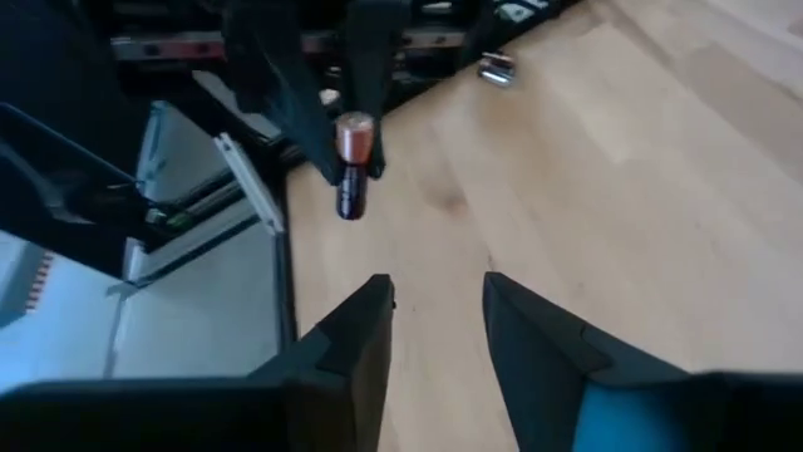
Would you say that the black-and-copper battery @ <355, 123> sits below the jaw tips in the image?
no
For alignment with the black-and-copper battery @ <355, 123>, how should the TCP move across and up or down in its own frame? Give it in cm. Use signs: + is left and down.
[2.8, -3.7]
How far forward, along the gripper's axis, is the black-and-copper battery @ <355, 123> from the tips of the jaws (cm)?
7.0
